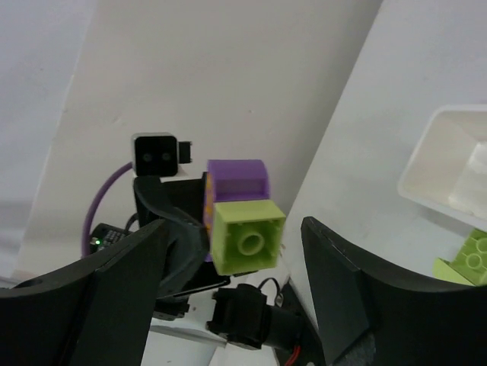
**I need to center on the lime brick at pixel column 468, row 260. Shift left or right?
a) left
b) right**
b

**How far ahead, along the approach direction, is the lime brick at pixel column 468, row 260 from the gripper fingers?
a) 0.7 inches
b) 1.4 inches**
b

